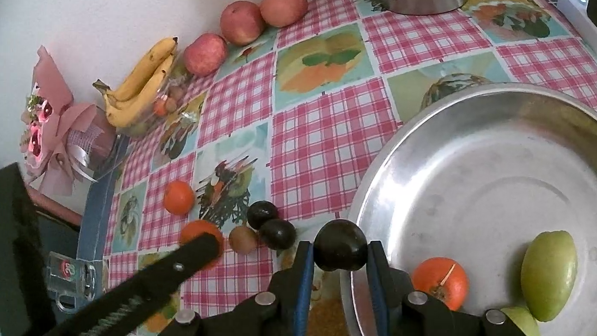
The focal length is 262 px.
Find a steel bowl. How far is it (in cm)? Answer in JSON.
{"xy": [501, 128], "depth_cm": 16.4}
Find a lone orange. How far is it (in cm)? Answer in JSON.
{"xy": [179, 197], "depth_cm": 24.7}
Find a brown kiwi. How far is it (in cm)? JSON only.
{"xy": [243, 240], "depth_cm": 19.7}
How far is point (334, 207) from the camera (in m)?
0.202
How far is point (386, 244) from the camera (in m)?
0.168
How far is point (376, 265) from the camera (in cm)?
9.8
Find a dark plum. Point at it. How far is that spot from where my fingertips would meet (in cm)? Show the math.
Where the fingertips would meet: at (339, 254), depth ≈ 12.9 cm
Dark plum: at (340, 245), depth ≈ 11.4 cm
Ahead = object depth − fingertip depth = 11.4 − 12.9 = -1.5 cm
Right of the fingertips ≈ 0.1 cm
Down from the fingertips ≈ -0.8 cm
Straight-line distance = √(ahead² + right² + down²) = √((-1.5)² + 0.1² + (-0.8)²) = 1.7 cm
